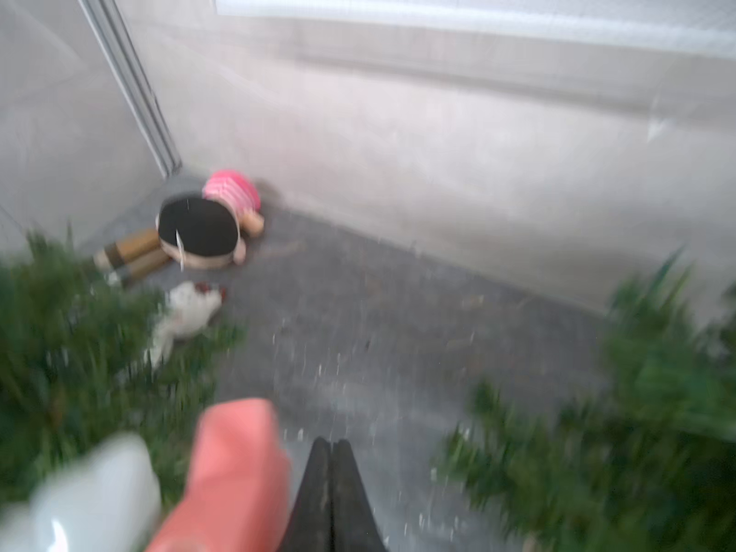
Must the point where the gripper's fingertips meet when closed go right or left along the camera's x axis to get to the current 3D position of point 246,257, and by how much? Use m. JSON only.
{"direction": "left", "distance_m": 0.180}

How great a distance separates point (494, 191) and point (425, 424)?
272 millimetres

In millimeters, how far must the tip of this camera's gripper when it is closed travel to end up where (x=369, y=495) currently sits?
243

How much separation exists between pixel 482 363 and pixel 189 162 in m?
0.662

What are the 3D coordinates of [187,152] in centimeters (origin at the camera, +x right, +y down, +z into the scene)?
(-38.0, -24.2, 61.0)

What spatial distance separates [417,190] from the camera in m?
0.445

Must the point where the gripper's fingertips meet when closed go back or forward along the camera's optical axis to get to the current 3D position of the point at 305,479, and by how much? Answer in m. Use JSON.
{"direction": "back", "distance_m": 0.021}

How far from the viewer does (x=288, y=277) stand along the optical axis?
1.446 feet

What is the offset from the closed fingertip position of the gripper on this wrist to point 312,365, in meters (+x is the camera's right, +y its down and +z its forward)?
(-0.060, 0.049, 0.269)

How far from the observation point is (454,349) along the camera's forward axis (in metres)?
0.388

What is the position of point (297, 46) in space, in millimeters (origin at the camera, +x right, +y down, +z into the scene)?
(-90, -267, 379)

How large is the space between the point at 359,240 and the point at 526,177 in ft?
0.768

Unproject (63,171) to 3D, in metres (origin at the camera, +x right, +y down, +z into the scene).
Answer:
(-0.520, -0.166, 0.474)

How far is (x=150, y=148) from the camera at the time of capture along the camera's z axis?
0.598m

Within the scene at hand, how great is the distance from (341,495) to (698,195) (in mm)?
426

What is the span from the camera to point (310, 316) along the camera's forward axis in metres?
0.404

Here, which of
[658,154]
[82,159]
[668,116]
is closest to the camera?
[668,116]

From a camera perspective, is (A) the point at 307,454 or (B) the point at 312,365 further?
(B) the point at 312,365

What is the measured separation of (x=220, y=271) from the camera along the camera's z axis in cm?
44.1

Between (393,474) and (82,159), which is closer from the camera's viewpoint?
(393,474)

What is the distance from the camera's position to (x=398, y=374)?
36.4cm

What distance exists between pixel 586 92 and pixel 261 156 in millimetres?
450

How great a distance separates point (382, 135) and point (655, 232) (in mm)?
320

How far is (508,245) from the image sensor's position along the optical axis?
44.7cm

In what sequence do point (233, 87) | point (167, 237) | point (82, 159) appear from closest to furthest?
point (167, 237)
point (233, 87)
point (82, 159)

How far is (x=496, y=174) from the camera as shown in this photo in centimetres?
38.8

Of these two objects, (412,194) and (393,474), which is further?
(412,194)
